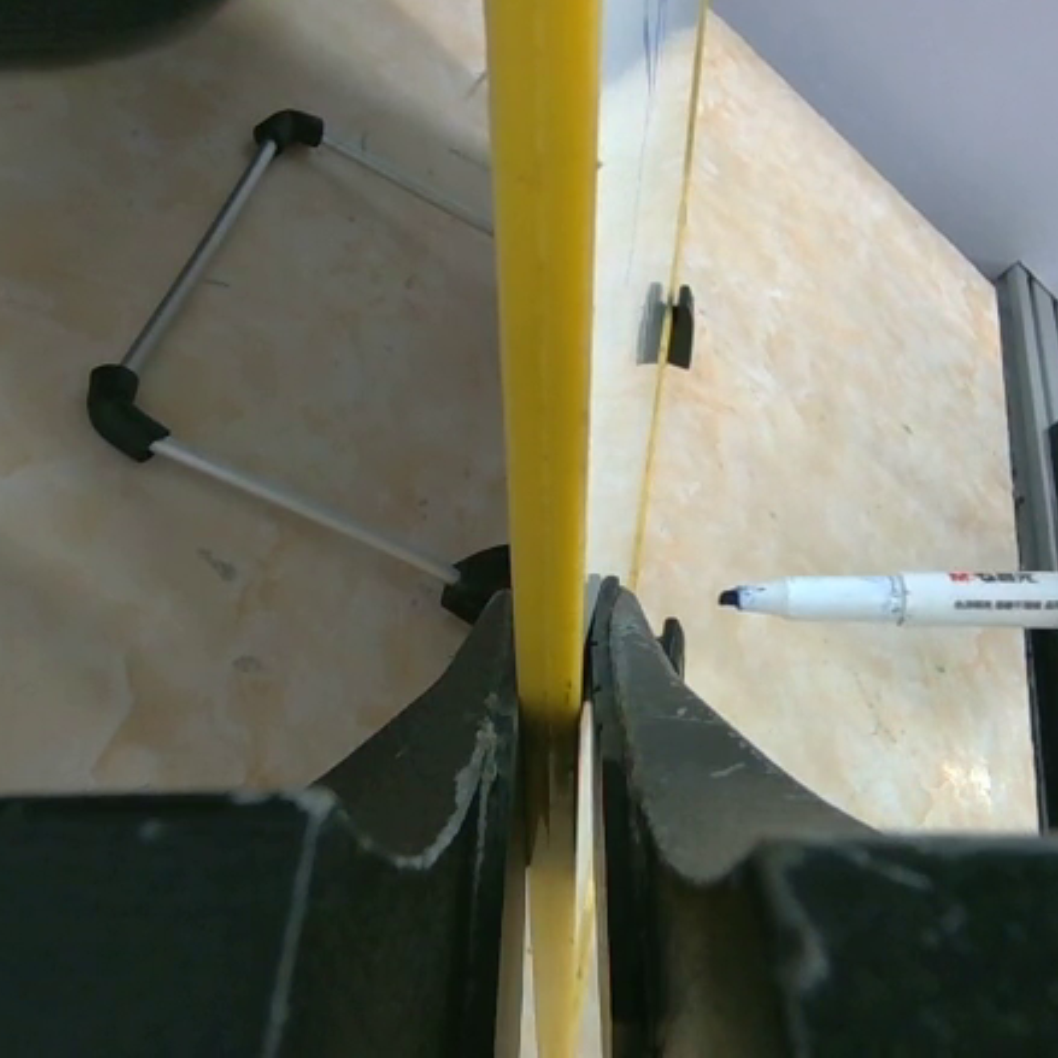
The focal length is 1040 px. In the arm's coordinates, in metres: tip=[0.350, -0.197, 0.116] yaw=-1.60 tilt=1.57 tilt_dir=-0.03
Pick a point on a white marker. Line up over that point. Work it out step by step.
White marker: pixel (904, 598)
Spot straight below the gripper: (281, 854)
Gap right in the image ≈ 0.066 m
Gap up in the image ≈ 0.021 m
Image right, in the arm's axes = (cos(yaw), sin(yaw)) = (cos(-1.60), sin(-1.60)) = (-0.029, -1.000)
Image up, in the arm's axes = (-sin(yaw), cos(yaw)) = (1.000, -0.029)
Move = gap right · image right + gap up · image up = 0.066 · (-0.029, -1.000) + 0.021 · (1.000, -0.029) = (0.019, -0.067) m
Target = tip + move = (0.350, -0.197) + (0.019, -0.067) = (0.369, -0.264) m
Length of the move = √(0.019² + (-0.067)²) = 0.070 m
Lined up to begin with (within 0.02 m)? 0.070 ≥ 0.02, so no
